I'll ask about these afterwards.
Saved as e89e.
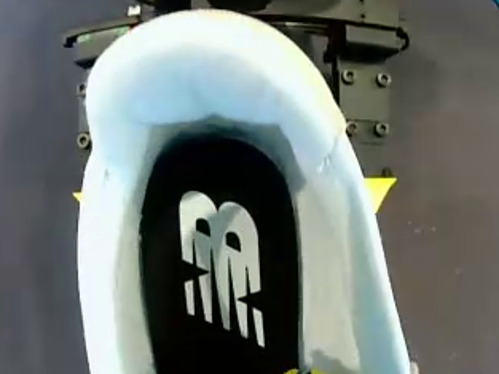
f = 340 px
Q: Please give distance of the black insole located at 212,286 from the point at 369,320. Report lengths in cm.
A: 6.0
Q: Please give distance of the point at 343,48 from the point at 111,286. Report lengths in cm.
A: 11.0
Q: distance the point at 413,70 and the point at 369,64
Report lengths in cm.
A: 7.8
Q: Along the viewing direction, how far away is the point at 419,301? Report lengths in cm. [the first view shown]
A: 14.8
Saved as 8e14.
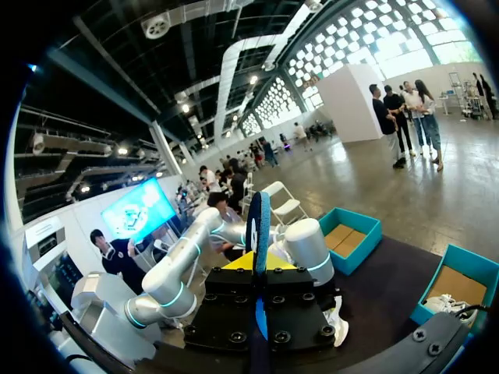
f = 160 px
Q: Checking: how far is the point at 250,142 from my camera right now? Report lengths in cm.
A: 739.4
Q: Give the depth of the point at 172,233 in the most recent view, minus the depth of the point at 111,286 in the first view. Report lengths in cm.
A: 392.9
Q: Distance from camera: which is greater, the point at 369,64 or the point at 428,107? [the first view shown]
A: point at 428,107
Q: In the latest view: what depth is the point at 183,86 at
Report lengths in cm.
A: 479.1
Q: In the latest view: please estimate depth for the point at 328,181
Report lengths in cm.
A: 363.2
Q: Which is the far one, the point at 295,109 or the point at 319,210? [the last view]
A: point at 295,109
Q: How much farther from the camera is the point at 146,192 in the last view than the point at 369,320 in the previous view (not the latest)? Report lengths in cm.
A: 182.1
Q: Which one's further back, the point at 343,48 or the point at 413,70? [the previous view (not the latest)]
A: point at 413,70
